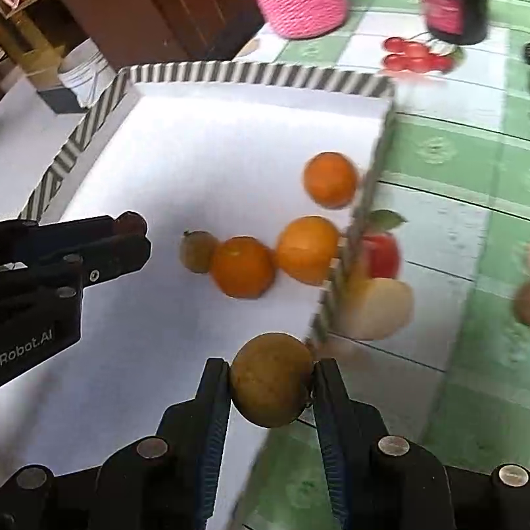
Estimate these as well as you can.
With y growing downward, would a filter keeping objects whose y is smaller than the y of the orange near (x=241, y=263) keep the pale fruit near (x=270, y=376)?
no
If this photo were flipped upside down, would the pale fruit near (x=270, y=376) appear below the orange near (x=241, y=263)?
no
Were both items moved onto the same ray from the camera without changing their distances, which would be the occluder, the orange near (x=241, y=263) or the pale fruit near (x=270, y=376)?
the pale fruit
